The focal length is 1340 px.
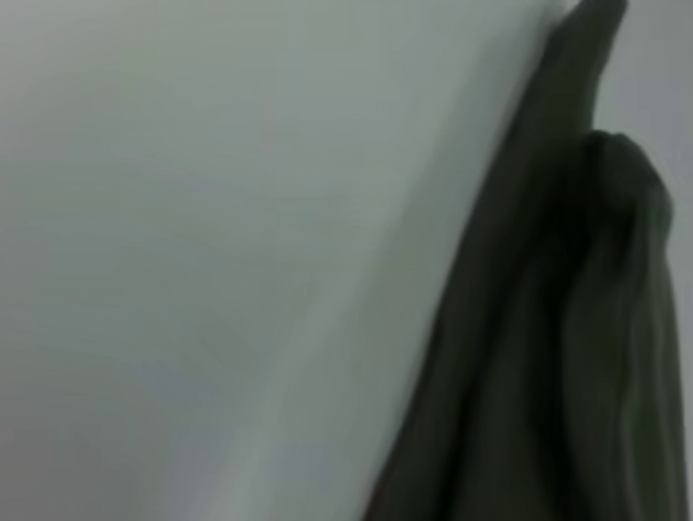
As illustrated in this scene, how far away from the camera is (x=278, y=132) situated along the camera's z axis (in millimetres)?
182

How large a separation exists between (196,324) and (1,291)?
3.9 centimetres

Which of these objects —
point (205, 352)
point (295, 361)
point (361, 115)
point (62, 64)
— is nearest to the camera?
point (62, 64)

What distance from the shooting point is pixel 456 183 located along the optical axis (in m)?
0.257

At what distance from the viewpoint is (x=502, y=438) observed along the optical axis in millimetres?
224

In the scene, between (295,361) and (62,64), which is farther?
(295,361)

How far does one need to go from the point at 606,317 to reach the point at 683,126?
0.954 feet

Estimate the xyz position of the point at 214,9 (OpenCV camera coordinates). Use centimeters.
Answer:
(-1.6, -3.1, 16.6)

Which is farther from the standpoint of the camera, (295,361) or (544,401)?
(544,401)

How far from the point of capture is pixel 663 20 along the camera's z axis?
0.481 metres

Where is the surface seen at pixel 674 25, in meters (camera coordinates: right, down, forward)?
(0.119, -0.086, 0.501)

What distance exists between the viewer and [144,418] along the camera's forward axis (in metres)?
0.147

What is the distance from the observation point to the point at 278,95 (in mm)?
183

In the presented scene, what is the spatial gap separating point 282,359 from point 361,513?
0.124 ft

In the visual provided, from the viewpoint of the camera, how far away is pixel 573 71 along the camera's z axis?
31.0 centimetres

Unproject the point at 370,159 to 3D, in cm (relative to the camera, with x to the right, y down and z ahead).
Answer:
(0.4, -1.6, 21.5)

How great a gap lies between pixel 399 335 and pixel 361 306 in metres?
0.018

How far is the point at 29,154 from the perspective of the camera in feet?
0.421

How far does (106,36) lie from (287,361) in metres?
0.059

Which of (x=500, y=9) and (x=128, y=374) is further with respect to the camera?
(x=500, y=9)

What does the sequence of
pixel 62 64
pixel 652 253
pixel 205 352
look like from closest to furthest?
pixel 62 64 → pixel 205 352 → pixel 652 253

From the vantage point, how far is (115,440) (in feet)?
0.465
